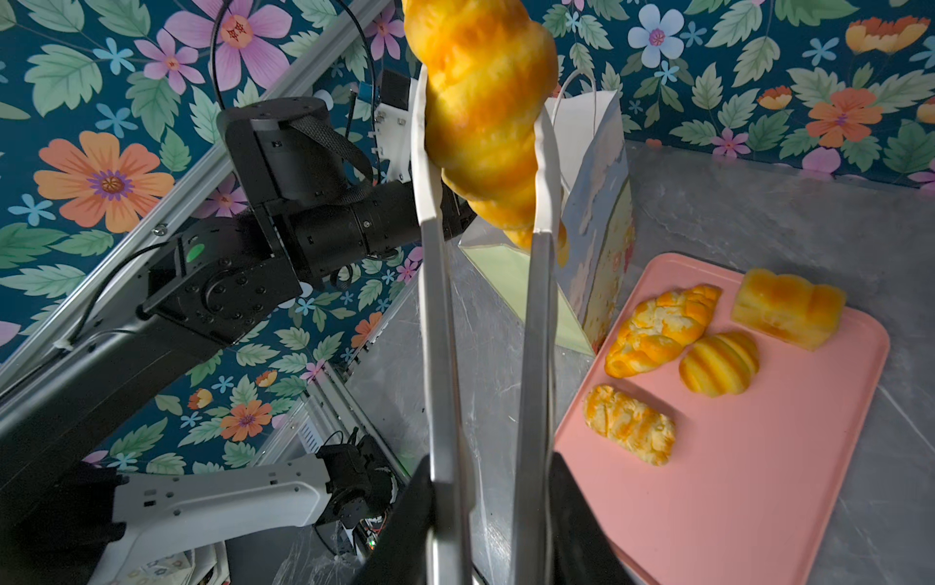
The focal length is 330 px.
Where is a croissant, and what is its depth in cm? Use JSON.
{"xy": [621, 419], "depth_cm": 41.1}
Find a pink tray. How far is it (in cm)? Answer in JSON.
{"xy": [719, 518], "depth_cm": 36.7}
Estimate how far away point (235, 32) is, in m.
0.452
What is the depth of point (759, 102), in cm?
48.6
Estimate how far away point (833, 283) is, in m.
0.423
